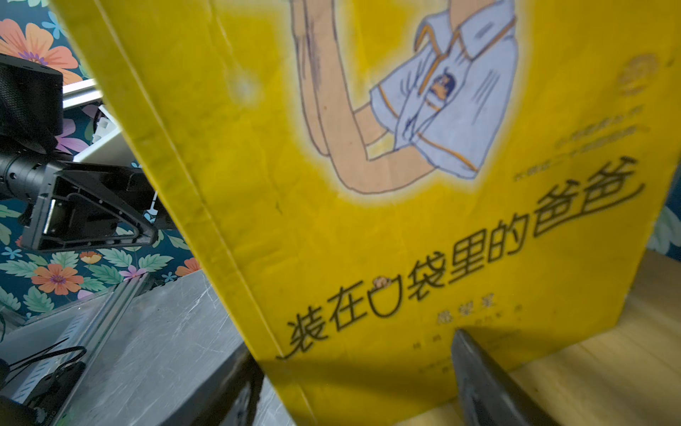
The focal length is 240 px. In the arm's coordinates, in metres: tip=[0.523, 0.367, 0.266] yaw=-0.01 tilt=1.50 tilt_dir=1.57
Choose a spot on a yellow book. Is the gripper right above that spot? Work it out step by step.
Yellow book: pixel (410, 166)
Spot straight below the gripper: (352, 342)
Error right in the picture ≈ 0.028 m
Error up in the picture ≈ 0.005 m
Picture right, in the arm's axes = (cos(yaw), sin(yaw)) = (cos(-0.01), sin(-0.01)) = (1.000, -0.010)
Picture up, in the arm's axes = (-sin(yaw), cos(yaw)) = (0.010, 1.000)
Move = error right × picture right + error up × picture up = 0.028 × (1.000, -0.010) + 0.005 × (0.010, 1.000) = (0.028, 0.005) m
Target = tip + move = (0.523, 0.367) + (0.028, 0.005) = (0.551, 0.372) m
Distance to move = √(0.028² + 0.005²) = 0.028 m
Lined up (within 0.02 m)? 0.028 ≥ 0.02, so no
